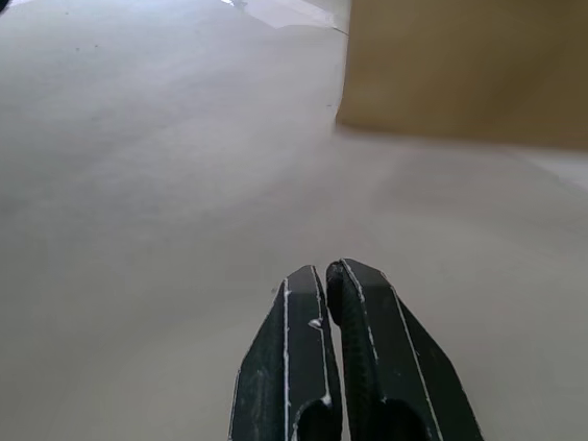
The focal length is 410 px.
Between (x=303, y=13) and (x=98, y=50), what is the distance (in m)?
0.19

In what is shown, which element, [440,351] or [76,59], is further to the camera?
[76,59]

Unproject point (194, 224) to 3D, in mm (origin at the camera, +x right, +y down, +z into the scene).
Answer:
(-50, 2, 206)

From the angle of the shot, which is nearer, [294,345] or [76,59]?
[294,345]

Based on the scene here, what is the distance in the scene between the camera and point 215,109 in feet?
0.92

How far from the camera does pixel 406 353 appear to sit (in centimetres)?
6.6

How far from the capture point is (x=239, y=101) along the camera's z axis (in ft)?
0.93

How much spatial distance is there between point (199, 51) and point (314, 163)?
0.18 m

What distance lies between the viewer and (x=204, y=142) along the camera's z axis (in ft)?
0.83

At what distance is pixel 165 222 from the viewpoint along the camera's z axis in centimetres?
20.9

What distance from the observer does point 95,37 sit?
0.38 m

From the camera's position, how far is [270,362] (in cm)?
6.4

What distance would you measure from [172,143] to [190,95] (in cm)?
5.7

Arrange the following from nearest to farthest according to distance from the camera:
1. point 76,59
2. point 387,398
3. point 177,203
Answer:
point 387,398
point 177,203
point 76,59

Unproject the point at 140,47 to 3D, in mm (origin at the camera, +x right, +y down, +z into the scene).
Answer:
(-135, -152, 361)

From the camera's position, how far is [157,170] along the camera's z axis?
9.38 inches

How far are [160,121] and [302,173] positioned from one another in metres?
0.11
